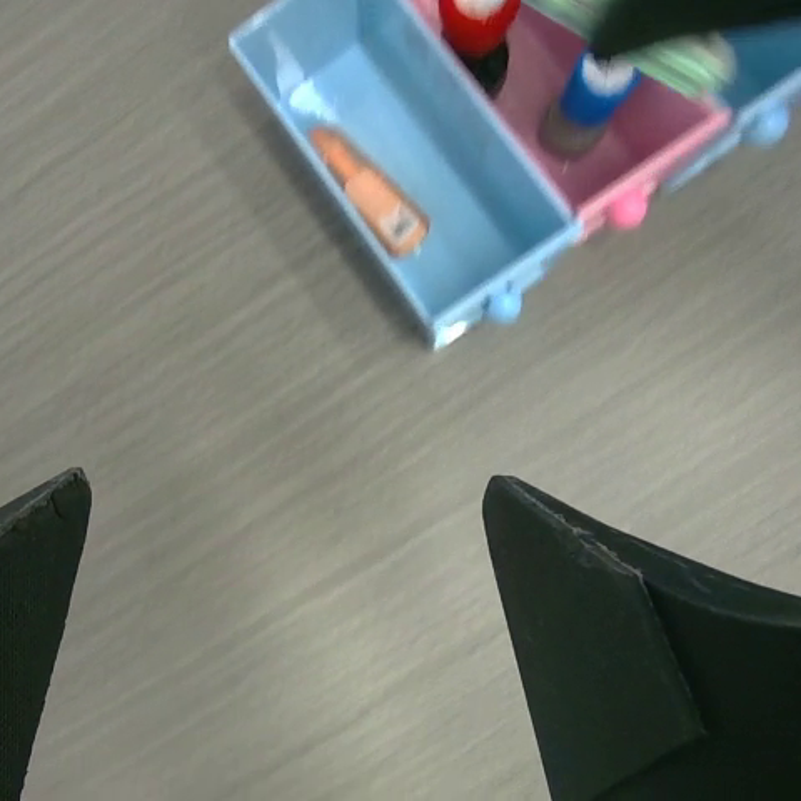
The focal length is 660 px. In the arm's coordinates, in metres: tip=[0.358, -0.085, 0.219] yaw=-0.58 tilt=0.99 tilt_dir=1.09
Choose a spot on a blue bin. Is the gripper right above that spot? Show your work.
Blue bin: pixel (361, 67)
Spot straight below the gripper: (352, 476)
Offset right in the image ≈ 0.008 m
Offset up in the image ≈ 0.225 m
Image right, in the arm's axes = (cos(yaw), sin(yaw)) = (cos(-0.58), sin(-0.58)) = (0.836, -0.548)
Image up, in the arm's axes = (-sin(yaw), cos(yaw)) = (0.548, 0.836)
Move = offset right × image right + offset up × image up = 0.008 × (0.836, -0.548) + 0.225 × (0.548, 0.836) = (0.130, 0.184) m
New position = tip + move = (0.358, -0.085) + (0.130, 0.184) = (0.488, 0.099) m
Length of the move = √(0.130² + 0.184²) = 0.225 m
Lined up (within 0.02 m)? 0.225 ≥ 0.02, so no
